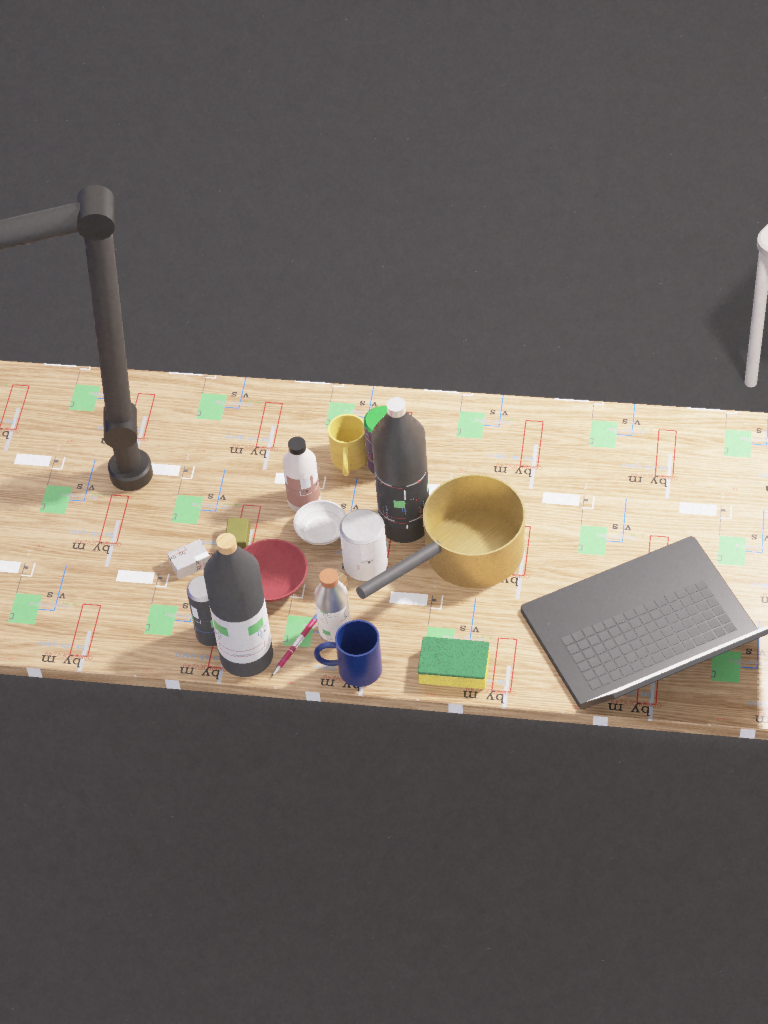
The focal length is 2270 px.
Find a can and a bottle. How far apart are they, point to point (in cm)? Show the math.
Can: pixel (363, 544), depth ≈ 371.7 cm
Bottle: pixel (238, 609), depth ≈ 354.8 cm
Difference in the image plane ≈ 21.7 cm
Depth difference = 371.7 - 354.8 = 16.9 cm
Total distance = sqrt(difference in the image plane^2 + depth difference^2) = sqrt(21.7^2 + 16.9^2) = 27.5 cm
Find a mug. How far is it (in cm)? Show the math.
Position in the image: (347, 442)
Edge pixels: (344, 414), (349, 471)
Span in the image = sqrt((349 - 344)^2 + (471 - 414)^2) = 57 px
Physical span ≈ 9.9 cm
Distance = focal length * physical span / span in the image = 2270 * 9.9 / 57 = 394.3 cm
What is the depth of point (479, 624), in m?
3.736
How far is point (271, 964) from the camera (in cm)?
436.1
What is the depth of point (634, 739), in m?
4.625
